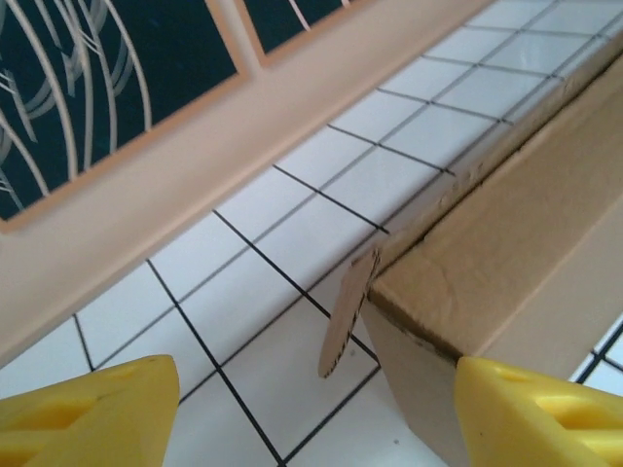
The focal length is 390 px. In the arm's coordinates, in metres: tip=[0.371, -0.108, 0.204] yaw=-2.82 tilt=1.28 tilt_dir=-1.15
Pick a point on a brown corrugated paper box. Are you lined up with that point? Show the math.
Brown corrugated paper box: pixel (504, 274)
Going straight down, the gripper lands: below the image
Gap right in the image: about 0.058 m
Gap up in the image: about 0.043 m
Image right, in the arm's axes = (cos(yaw), sin(yaw)) = (cos(-2.82), sin(-2.82)) = (-0.949, -0.316)
Image up, in the arm's axes = (-sin(yaw), cos(yaw)) = (0.316, -0.949)
Move = gap right * image right + gap up * image up = 0.058 * (-0.949, -0.316) + 0.043 * (0.316, -0.949) = (-0.041, -0.059) m
New position = tip + move = (0.371, -0.108) + (-0.041, -0.059) = (0.330, -0.167) m
Distance to move = sqrt((-0.041)^2 + (-0.059)^2) = 0.072 m
Lined up (within 0.02 m)? 0.072 >= 0.02, so no
